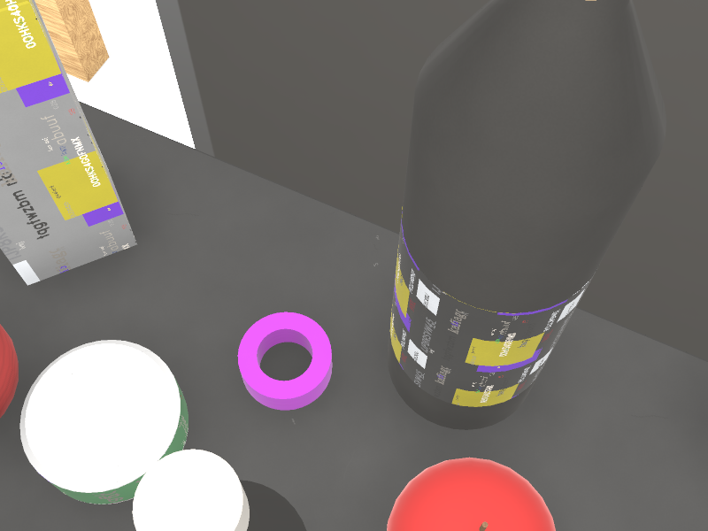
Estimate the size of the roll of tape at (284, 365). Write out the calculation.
True size ≈ 5.6 cm
Edges: (284, 312), (284, 410)
Apparent size = 410 - 312 = 98 px
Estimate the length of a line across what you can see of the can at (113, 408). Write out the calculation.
True size ≈ 8.3 cm
Edges: (44, 477), (162, 361)
Apparent size = sqrt((162 - 44)^2 + (477 - 361)^2) = 165 px
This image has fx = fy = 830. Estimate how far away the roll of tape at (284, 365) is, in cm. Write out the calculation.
Depth = focal length * true size / apparent size = 830 * 5.6 / 98 = 47.4 cm
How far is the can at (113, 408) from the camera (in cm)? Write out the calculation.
Depth = focal length * true size / apparent size = 830 * 8.3 / 165 = 41.8 cm
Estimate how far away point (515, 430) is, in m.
0.475
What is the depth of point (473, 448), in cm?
47.0
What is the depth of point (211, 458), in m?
0.233
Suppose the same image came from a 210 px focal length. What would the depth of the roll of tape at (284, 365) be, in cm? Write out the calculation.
Depth = focal length * true size / apparent size = 210 * 5.6 / 98 = 12.0 cm
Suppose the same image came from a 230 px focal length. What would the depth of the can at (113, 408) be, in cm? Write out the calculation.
Depth = focal length * true size / apparent size = 230 * 8.3 / 165 = 11.6 cm
